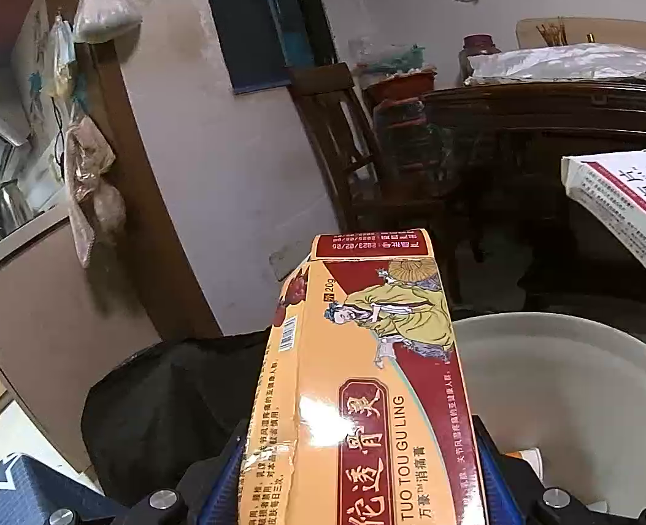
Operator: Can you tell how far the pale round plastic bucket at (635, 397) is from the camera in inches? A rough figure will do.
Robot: 7
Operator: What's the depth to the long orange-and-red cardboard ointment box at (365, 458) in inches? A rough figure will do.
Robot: 3
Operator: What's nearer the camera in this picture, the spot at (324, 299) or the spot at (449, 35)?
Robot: spot at (324, 299)
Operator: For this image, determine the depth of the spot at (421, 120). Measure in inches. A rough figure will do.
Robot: 57
